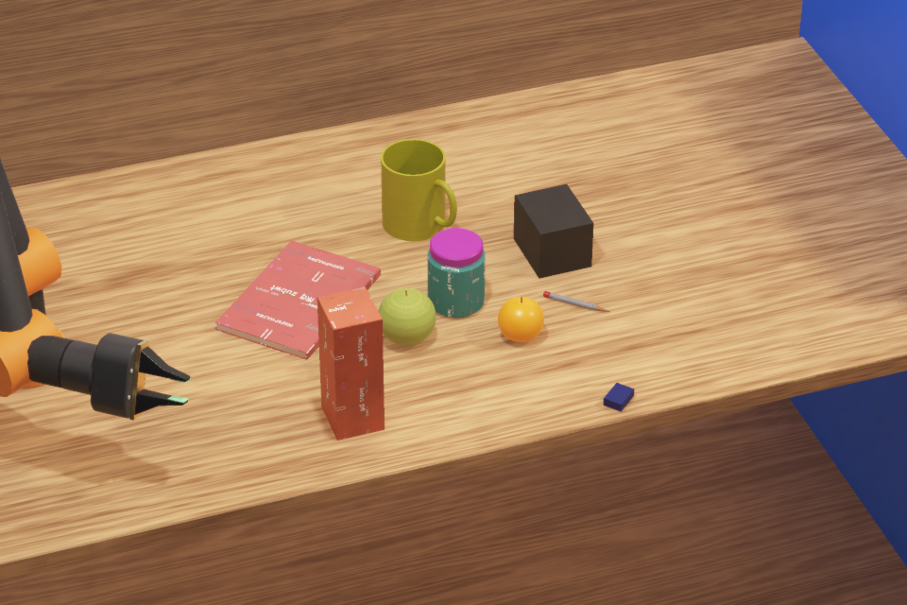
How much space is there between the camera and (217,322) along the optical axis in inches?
132.00

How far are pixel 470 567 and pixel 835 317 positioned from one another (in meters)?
0.863

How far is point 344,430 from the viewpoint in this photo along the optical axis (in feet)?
10.426

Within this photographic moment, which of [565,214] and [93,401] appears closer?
[93,401]

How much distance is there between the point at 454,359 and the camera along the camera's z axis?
130.43 inches

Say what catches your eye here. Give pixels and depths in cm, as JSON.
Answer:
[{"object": "mug", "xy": [415, 190], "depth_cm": 346.4}, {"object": "box", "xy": [553, 231], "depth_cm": 340.8}]

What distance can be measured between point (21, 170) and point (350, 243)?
149.2cm

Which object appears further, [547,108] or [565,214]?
[547,108]

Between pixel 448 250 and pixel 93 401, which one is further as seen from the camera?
pixel 448 250

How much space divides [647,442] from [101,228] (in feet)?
3.657

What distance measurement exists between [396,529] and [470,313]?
760mm

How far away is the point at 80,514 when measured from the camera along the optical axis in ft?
10.093

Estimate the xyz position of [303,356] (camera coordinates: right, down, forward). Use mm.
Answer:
(-199, 72, 3314)

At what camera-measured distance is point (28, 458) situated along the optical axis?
3.157 meters

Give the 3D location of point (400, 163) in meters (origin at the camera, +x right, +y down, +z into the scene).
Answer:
(-0.076, -0.197, 3.536)

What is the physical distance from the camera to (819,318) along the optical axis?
11.102 ft

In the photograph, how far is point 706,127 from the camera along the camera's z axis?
3.743m

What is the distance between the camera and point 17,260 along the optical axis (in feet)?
10.182
